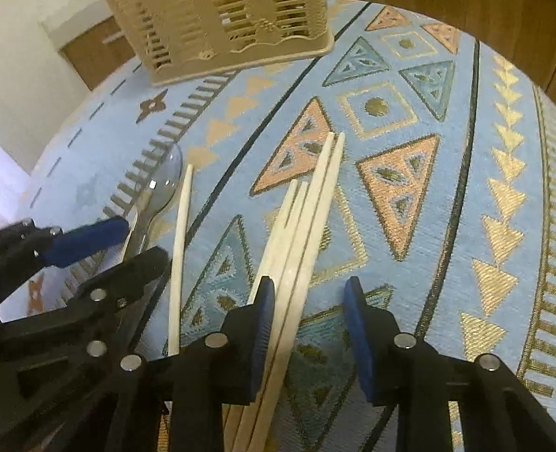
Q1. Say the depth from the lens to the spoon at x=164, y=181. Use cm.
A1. ~18.6 centimeters.

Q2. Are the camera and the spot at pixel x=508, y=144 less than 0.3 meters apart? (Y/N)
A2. Y.

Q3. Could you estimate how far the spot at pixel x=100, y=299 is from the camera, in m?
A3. ~0.100 meters.

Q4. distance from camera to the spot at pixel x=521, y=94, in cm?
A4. ~15.2 centimeters.

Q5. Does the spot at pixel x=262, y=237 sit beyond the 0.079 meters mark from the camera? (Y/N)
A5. Y.

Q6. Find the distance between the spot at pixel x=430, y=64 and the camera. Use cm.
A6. ~18.5 centimeters.

